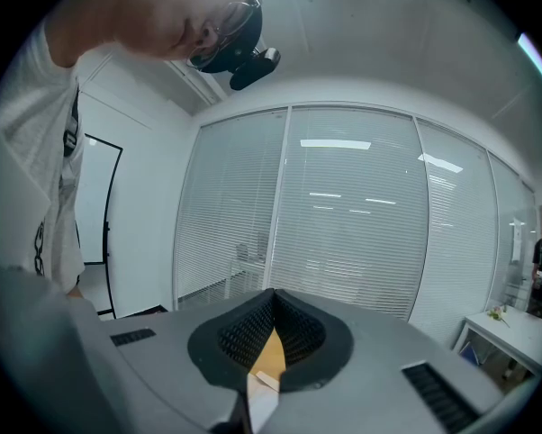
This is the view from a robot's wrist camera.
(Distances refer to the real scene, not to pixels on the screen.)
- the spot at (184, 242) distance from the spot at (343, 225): 146.5 centimetres.
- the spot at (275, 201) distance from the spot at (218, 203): 53.6 centimetres.
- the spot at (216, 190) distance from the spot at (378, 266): 138.5 centimetres.
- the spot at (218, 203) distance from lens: 115.9 centimetres.
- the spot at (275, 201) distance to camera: 97.5 centimetres.
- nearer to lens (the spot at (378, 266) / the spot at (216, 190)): The spot at (378, 266).
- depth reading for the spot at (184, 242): 127.1 centimetres.
